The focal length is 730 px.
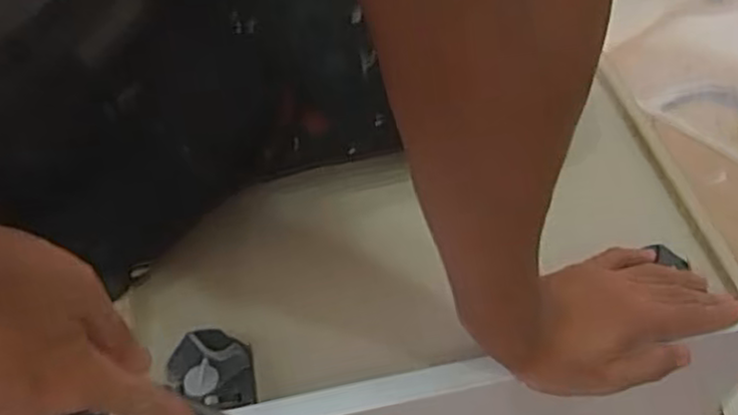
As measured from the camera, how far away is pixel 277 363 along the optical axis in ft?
1.64

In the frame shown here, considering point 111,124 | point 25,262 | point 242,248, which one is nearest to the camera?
point 25,262

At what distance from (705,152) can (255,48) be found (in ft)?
1.92

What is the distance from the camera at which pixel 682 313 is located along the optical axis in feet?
1.49

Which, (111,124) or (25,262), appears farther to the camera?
(111,124)

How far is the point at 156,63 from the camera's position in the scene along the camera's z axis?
1.608ft

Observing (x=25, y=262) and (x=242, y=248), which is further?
(x=242, y=248)

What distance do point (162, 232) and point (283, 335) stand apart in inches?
4.25

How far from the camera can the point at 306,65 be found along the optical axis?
510 millimetres

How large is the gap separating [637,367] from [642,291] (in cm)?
5.5

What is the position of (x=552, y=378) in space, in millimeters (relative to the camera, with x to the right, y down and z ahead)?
(109, 102, 416)

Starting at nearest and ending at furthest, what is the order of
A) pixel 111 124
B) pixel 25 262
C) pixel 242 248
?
pixel 25 262
pixel 111 124
pixel 242 248

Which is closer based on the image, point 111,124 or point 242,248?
point 111,124

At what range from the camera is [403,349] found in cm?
49.7

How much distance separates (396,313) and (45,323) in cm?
26.8

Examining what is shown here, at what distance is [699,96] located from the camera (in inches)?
39.03

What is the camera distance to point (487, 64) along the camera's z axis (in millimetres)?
255

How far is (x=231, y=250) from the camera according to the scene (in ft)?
1.84

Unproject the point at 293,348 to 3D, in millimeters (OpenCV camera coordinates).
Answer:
(-51, 100, 507)

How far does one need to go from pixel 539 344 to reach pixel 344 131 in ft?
0.71

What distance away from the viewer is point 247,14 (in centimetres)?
49.4

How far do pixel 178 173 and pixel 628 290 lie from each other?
0.31 m

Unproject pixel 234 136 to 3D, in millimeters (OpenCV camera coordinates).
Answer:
(-90, -47, 515)
